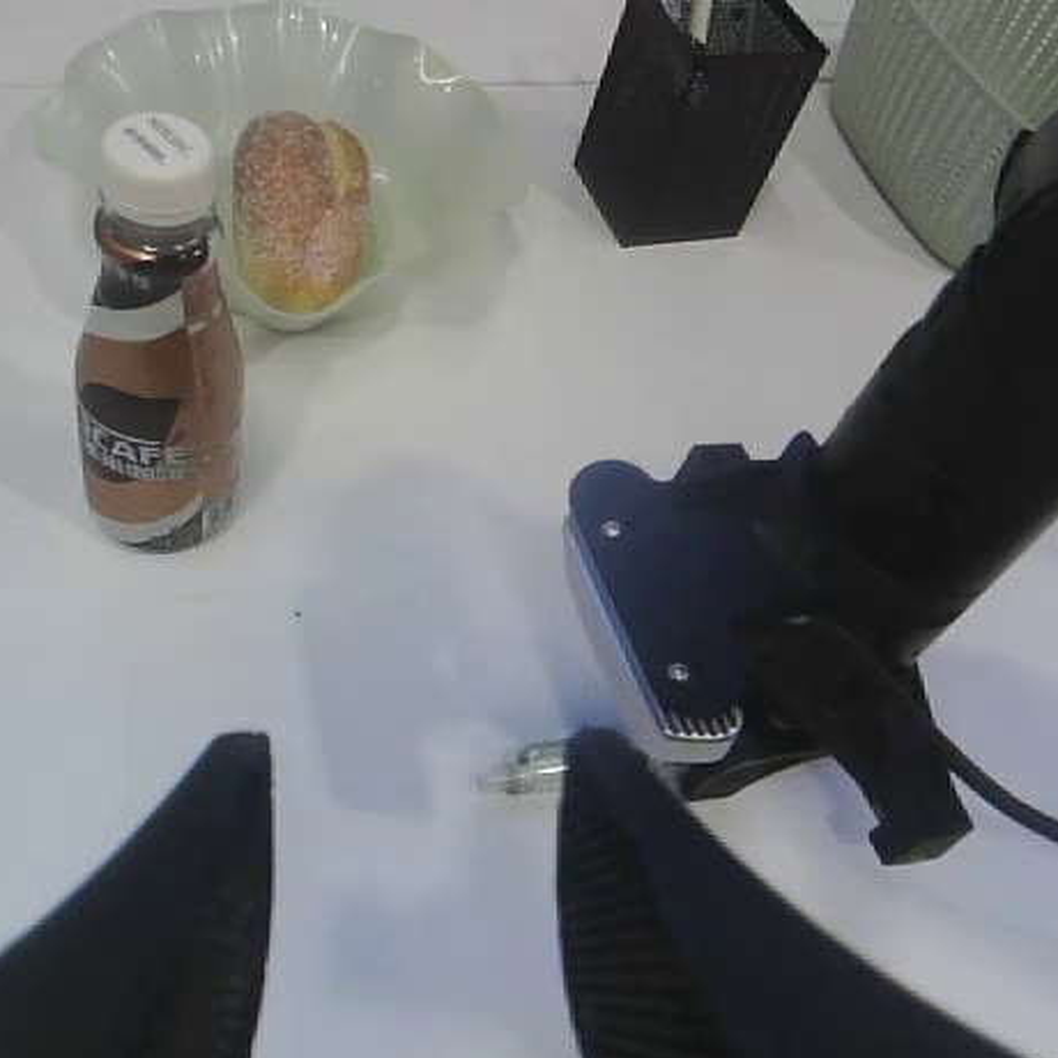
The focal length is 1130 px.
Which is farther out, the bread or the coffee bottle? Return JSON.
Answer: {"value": "bread"}
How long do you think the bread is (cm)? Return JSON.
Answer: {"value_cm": 9.1}
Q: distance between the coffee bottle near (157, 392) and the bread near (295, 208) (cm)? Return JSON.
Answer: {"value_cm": 15.3}
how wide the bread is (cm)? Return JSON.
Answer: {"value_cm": 6.0}
